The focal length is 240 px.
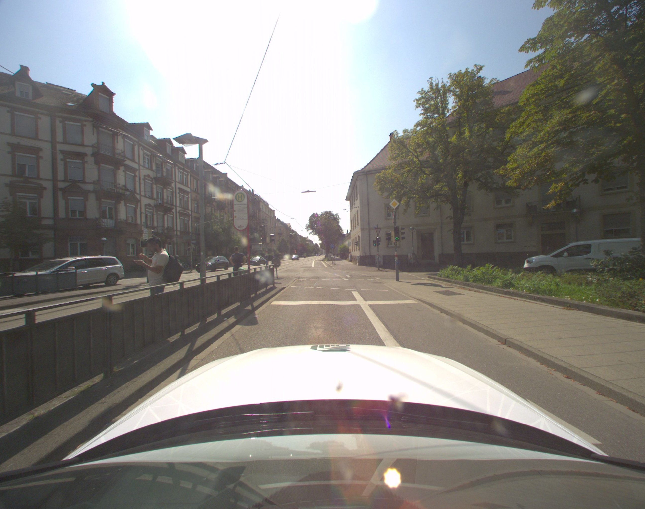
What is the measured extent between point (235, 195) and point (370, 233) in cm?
2009

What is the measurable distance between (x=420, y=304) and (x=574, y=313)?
327cm

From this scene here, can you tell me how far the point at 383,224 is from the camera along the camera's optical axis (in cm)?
2619

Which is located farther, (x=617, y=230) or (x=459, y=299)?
(x=617, y=230)

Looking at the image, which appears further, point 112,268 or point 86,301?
point 112,268

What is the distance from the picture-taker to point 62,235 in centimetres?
2304

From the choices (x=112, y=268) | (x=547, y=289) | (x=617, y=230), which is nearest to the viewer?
(x=547, y=289)

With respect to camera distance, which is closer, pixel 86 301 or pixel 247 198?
pixel 247 198

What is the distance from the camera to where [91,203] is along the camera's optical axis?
78.6 ft

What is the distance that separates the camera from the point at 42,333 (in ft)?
16.2

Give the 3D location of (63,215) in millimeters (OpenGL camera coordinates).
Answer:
(-25245, 3568, -23115)

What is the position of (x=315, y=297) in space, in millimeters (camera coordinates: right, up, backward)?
(-403, -1559, -8569)

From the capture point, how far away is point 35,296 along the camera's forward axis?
950 cm

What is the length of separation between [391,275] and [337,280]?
4.36 m

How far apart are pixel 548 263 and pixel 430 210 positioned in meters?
13.5

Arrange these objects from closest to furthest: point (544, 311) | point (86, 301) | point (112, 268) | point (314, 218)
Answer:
1. point (544, 311)
2. point (86, 301)
3. point (112, 268)
4. point (314, 218)

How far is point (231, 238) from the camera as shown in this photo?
40866 millimetres

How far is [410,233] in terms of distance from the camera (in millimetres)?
25049

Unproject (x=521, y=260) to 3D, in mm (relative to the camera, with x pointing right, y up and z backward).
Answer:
(16195, -576, -20110)

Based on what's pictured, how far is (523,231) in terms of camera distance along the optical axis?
20049 millimetres

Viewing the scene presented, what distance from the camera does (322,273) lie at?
1882 centimetres

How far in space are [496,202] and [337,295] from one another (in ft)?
64.5

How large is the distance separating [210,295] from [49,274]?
35.2 feet
